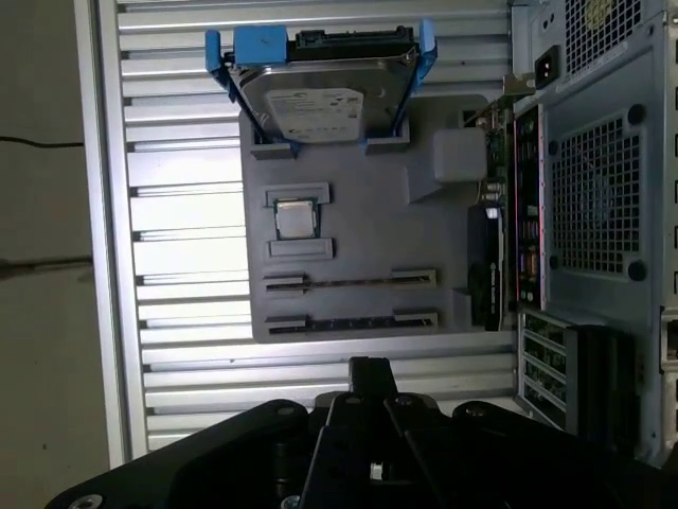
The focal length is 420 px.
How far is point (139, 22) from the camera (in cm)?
36.0
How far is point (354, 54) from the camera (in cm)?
21.2
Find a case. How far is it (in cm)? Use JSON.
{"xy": [600, 211], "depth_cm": 24.9}
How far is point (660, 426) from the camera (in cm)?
20.7
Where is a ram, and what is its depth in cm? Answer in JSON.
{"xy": [350, 321], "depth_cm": 36.6}
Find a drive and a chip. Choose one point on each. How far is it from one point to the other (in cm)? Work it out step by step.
Drive: at (319, 102), depth ≈ 26.0 cm
Chip: at (295, 220), depth ≈ 35.4 cm
Difference across the image ≈ 6.9 cm
Depth difference = 35.4 − 26.0 = 9.4 cm
Total distance = √(difference across the image² + depth difference²) = √(6.9² + 9.4²) = 11.7 cm
